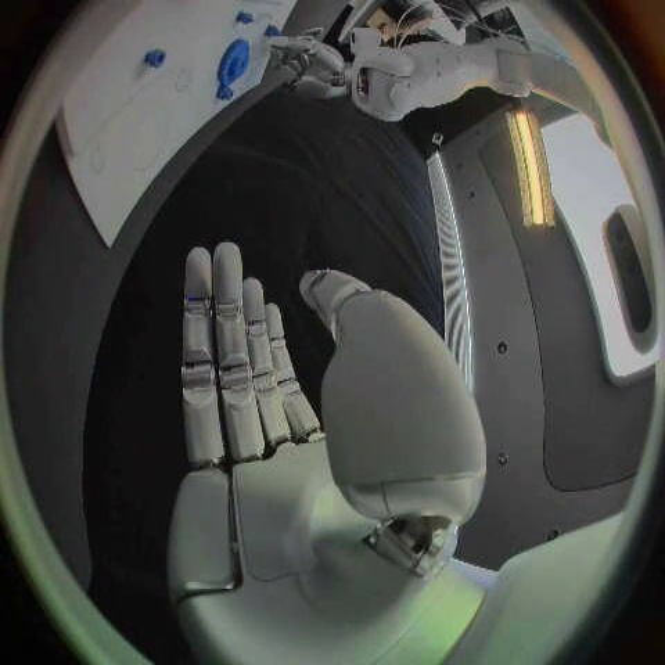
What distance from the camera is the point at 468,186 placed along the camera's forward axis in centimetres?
189.0

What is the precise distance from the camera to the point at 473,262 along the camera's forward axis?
5.641 ft

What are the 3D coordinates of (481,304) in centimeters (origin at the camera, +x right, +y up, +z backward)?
(162.4, 24.1, -156.6)

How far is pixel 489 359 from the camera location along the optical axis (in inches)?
54.66

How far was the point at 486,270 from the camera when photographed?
1.57 meters

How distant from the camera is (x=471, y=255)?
1745 mm

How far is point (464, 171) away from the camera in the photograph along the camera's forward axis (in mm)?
1966

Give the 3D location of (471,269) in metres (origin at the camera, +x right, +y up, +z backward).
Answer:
(1.654, 0.580, -1.718)

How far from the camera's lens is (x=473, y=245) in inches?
68.80

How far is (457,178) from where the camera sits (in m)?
2.06

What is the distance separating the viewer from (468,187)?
1888 millimetres

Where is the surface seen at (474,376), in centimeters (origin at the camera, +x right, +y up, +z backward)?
(143.1, -34.0, -146.6)
